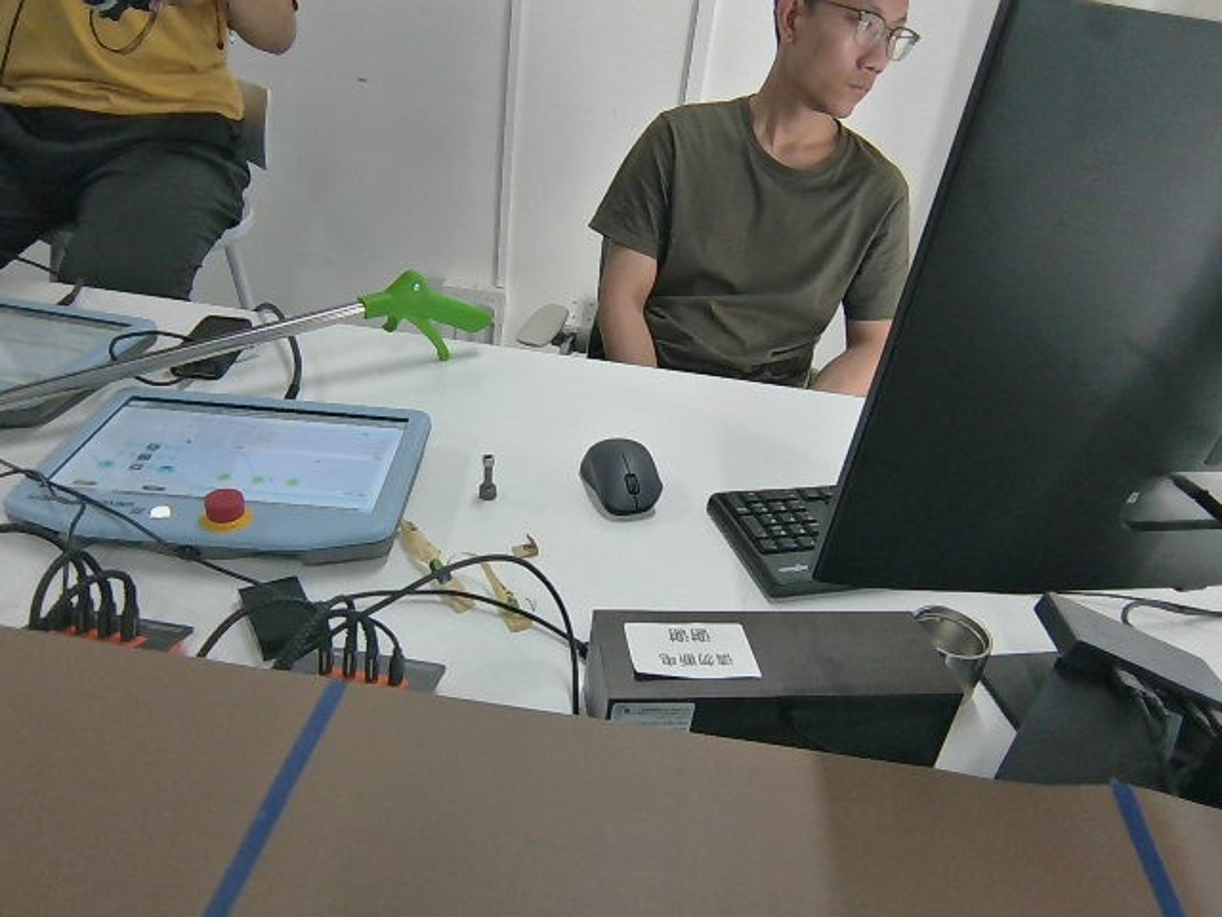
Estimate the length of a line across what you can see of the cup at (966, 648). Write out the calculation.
Real size: about 5.6 cm
Opposite edges: (940, 607), (982, 673)
Size in pixels = sqrt((982 - 940)^2 + (673 - 607)^2) = 78 px
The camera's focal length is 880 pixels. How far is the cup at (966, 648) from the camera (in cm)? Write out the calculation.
Distance = focal length * real size / size in pixels = 880 * 5.6 / 78 = 63.2 cm
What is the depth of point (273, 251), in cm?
236.1
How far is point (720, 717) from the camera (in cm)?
53.4
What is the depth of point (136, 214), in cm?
128.2
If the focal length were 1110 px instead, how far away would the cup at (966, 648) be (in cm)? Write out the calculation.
Distance = focal length * real size / size in pixels = 1110 * 5.6 / 78 = 79.7 cm
